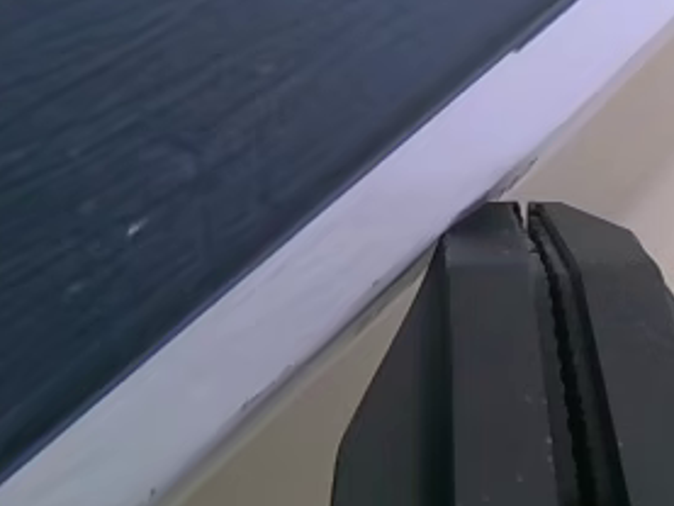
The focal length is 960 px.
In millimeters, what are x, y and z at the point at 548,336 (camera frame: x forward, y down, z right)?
(76, 7, 17)

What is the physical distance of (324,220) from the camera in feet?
0.289

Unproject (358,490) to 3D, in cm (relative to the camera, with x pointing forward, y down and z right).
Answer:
(6.7, 1.6, 0.2)

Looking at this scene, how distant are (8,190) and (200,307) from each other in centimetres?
1.9

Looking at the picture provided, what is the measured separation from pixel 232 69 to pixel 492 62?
2.6cm

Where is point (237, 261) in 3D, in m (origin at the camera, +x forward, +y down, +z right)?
(0.086, 0.001, -0.009)

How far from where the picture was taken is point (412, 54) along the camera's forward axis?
0.093 m

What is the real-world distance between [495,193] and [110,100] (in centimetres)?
3.8

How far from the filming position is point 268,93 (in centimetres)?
9.1

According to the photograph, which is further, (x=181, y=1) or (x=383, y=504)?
(x=181, y=1)

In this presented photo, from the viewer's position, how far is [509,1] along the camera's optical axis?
0.096 metres

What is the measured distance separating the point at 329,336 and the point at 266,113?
0.022 m

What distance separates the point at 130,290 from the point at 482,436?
0.114 ft

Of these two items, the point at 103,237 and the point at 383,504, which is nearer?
the point at 383,504

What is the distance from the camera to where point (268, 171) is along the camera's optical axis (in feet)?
0.291

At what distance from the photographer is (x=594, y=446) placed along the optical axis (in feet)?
0.209

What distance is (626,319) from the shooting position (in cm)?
7.2

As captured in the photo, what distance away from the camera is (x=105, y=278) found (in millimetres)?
84

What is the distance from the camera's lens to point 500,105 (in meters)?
0.093

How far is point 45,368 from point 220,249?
17mm
